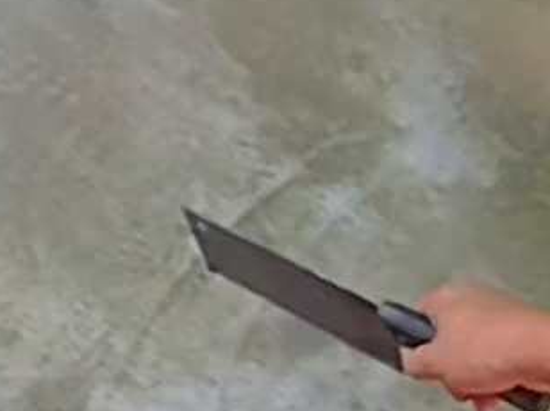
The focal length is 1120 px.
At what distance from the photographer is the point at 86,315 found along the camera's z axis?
1.609m

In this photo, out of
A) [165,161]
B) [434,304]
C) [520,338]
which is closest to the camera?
[520,338]

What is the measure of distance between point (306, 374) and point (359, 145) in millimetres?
397

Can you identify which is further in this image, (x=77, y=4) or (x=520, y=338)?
(x=77, y=4)

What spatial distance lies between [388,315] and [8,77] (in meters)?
1.203

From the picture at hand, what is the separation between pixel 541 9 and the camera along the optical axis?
1999 millimetres

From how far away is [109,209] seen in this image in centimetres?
169.7

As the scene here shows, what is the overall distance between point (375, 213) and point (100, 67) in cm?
50.8

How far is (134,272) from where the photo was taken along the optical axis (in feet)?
5.397

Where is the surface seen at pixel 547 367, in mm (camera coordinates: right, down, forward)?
(143, 86, 613)

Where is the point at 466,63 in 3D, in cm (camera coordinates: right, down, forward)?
(30.9, -23.1, 190.7)

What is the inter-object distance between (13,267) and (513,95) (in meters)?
0.855

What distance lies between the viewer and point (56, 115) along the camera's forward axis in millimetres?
1773

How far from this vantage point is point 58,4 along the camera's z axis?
1.879 meters

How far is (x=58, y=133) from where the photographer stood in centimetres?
175.6

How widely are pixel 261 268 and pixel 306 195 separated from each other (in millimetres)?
948

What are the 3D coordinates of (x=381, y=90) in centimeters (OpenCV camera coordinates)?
(16.8, -18.5, 185.6)

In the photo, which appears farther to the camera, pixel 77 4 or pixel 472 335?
pixel 77 4

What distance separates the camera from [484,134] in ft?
6.066

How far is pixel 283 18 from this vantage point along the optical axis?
6.250 feet

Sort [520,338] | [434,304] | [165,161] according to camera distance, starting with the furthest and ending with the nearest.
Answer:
1. [165,161]
2. [434,304]
3. [520,338]

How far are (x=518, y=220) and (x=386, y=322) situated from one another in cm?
107.4
